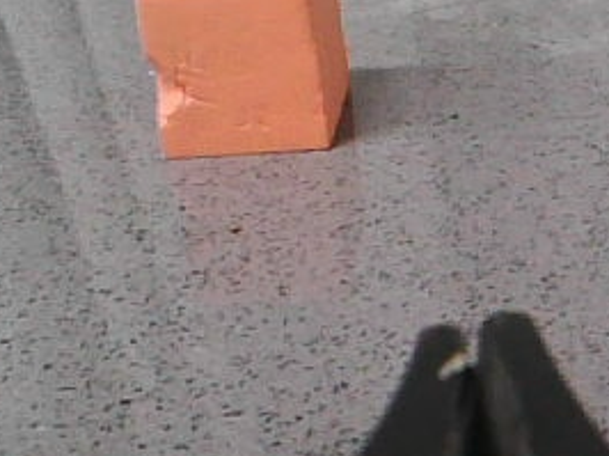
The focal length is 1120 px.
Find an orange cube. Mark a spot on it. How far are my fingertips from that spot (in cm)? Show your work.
Where the fingertips would meet: pixel (500, 406), depth ≈ 11.7 cm
Orange cube: pixel (243, 49), depth ≈ 38.5 cm
Forward = object depth − fingertip depth = 38.5 − 11.7 = 26.8 cm
Right of the fingertips ≈ -8.1 cm
Down from the fingertips ≈ -4.8 cm
Total distance = √(forward² + right² + down²) = √(26.8² + (-8.1)² + (-4.8)²) = 28.4 cm
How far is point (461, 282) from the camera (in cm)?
31.2
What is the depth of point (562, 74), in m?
0.449
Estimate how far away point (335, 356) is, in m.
0.285
